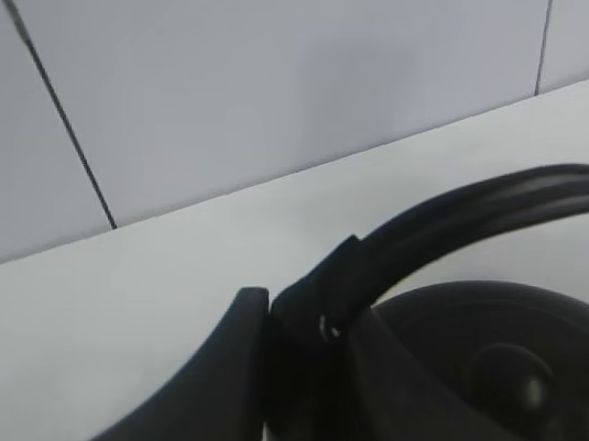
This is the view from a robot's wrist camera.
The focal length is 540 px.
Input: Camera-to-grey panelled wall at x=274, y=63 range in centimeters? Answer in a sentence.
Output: I'd say 41 cm.
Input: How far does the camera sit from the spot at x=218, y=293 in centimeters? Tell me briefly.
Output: 38 cm.
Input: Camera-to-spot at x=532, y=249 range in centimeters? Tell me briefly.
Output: 37 cm or so.
